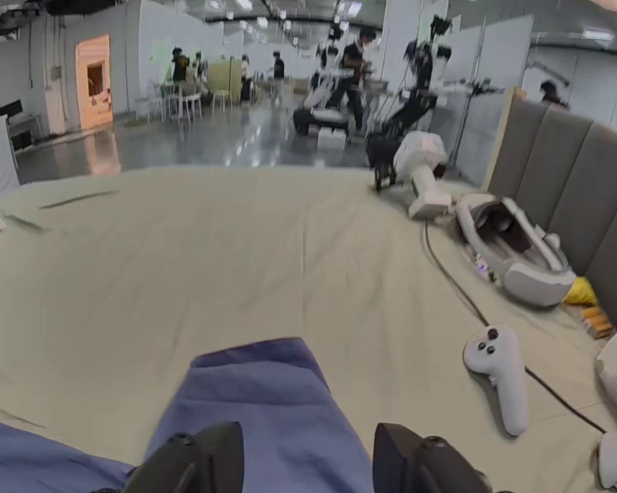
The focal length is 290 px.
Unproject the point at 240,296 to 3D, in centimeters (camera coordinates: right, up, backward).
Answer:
(-8.3, -5.9, -34.4)

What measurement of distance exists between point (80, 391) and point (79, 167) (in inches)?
145.39

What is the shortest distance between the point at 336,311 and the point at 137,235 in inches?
14.13

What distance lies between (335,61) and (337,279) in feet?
11.750

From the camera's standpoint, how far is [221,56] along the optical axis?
17.240ft

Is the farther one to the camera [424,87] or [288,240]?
[424,87]

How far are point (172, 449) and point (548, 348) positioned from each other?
44.9 centimetres

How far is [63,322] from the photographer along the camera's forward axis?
0.900 ft

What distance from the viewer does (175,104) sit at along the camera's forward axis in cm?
488.4

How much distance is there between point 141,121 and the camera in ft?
15.750

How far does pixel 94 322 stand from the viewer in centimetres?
28.2

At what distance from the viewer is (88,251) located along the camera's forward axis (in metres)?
0.403

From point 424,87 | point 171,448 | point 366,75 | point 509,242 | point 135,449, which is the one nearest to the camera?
point 171,448

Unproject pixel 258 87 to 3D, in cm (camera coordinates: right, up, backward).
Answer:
(-103.5, 340.5, -566.5)

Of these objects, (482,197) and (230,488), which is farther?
(482,197)

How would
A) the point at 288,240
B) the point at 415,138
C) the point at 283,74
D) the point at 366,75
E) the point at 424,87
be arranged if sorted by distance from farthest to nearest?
1. the point at 283,74
2. the point at 366,75
3. the point at 424,87
4. the point at 415,138
5. the point at 288,240

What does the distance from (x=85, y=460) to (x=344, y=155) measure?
3034 mm

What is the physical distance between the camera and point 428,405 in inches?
9.23

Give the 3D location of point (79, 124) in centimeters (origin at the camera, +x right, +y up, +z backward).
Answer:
(-504.9, 299.8, -499.1)

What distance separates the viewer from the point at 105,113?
525.1 centimetres

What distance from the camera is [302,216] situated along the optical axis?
0.543 meters

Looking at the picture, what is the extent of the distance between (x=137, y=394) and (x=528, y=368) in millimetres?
438

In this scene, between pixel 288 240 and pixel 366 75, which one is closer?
pixel 288 240
